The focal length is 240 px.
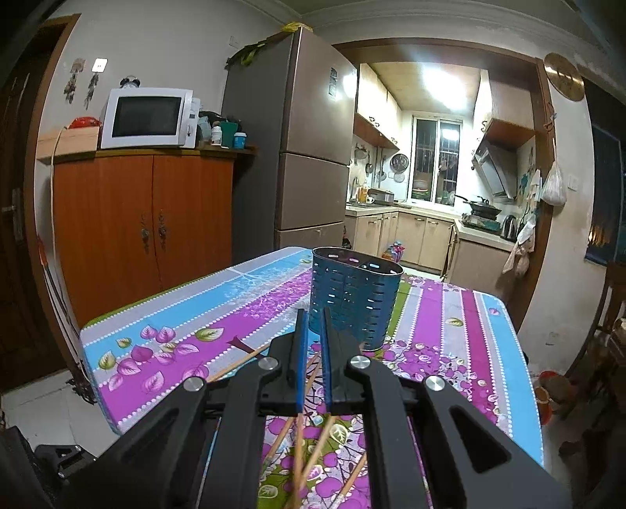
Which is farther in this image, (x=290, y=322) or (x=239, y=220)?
(x=239, y=220)

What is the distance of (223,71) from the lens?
1.09 metres

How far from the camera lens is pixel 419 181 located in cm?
327.8

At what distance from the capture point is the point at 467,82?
158.9cm

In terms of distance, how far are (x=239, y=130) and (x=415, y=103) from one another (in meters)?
2.83

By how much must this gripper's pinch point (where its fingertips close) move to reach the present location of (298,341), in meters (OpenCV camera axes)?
(-0.007, -0.003, -0.036)

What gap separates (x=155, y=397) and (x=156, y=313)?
221mm

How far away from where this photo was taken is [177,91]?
2.078 feet

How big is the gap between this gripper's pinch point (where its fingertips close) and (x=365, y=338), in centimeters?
26.3

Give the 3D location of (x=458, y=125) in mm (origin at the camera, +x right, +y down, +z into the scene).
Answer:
(2149, -1996, 2691)

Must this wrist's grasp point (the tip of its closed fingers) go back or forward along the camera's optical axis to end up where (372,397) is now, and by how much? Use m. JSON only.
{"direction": "back", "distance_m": 0.068}

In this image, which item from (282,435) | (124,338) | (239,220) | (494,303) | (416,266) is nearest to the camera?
(282,435)

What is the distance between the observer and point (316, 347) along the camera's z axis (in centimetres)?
37.2

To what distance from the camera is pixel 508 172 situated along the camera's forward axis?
1.53 metres

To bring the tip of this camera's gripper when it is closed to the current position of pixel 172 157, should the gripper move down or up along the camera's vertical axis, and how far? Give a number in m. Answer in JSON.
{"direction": "up", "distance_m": 0.434}

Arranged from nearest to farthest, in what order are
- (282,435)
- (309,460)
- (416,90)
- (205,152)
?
(309,460)
(282,435)
(205,152)
(416,90)

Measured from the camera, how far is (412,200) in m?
3.37

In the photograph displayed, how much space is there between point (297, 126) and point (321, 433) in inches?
42.36

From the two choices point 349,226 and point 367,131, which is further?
point 367,131

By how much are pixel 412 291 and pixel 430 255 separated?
2651mm

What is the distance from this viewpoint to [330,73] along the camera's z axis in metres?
0.98

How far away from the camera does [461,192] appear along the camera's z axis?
291.2cm

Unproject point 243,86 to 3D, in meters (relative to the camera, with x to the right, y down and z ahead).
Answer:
(-0.399, -0.970, 1.050)

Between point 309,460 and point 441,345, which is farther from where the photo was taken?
point 441,345

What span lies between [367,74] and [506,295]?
2.31 meters

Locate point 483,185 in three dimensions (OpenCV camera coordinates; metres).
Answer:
(2.364, -1.021, 2.623)

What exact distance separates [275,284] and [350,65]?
137.1 centimetres
